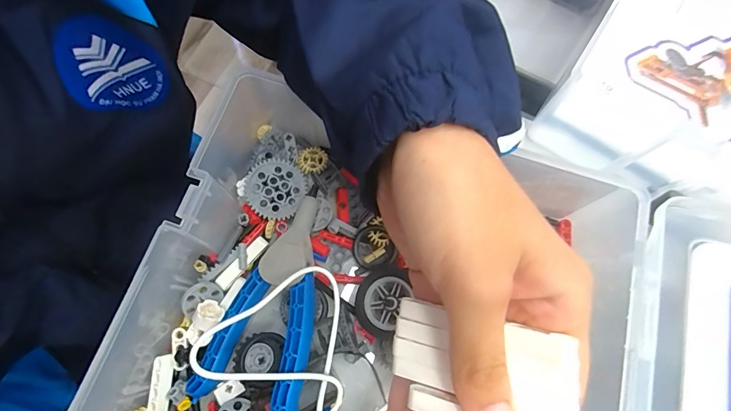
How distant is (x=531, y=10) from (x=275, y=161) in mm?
251

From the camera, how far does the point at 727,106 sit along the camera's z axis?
0.931 feet

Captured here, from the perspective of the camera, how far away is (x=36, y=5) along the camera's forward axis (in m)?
0.217

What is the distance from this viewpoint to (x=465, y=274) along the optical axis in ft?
0.402

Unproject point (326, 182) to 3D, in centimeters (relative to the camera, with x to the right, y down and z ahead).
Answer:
(-2.6, -1.5, 26.0)

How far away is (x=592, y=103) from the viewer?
0.285 meters

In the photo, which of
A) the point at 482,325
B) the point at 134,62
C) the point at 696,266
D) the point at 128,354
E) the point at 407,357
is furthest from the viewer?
the point at 134,62

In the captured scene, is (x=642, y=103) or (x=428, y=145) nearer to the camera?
(x=428, y=145)

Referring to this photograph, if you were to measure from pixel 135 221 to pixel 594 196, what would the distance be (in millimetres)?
370

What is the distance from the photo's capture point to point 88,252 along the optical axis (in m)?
0.339

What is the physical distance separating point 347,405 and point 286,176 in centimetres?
14.8

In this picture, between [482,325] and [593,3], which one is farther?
[593,3]

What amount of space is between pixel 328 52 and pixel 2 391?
38.3cm

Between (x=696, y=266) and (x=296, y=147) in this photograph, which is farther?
(x=296, y=147)

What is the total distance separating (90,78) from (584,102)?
34.6 centimetres

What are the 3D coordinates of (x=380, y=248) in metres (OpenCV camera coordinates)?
(0.010, 0.028, 0.256)

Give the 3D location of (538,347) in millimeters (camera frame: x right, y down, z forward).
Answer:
(61, 50, 138)

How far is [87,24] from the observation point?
237mm

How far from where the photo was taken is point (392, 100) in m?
0.142

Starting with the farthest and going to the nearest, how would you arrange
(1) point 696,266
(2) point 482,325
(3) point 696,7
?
1. (3) point 696,7
2. (1) point 696,266
3. (2) point 482,325

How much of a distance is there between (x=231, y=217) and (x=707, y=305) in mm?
266

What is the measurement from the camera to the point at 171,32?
0.899ft

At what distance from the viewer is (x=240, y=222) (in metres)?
0.252
